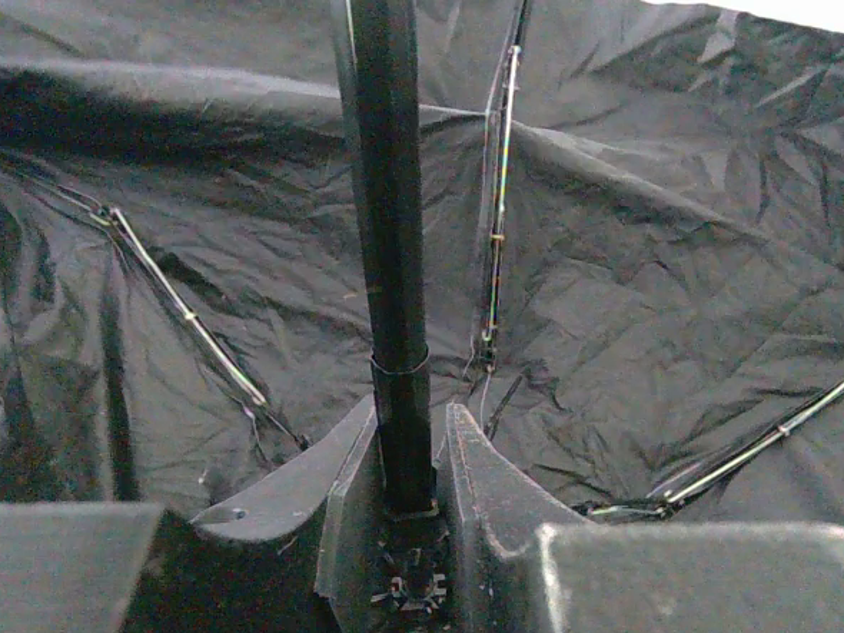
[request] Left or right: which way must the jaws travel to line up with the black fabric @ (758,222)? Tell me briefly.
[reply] Hmm, right.
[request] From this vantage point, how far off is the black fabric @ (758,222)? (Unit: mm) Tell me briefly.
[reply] About 405mm from the camera.
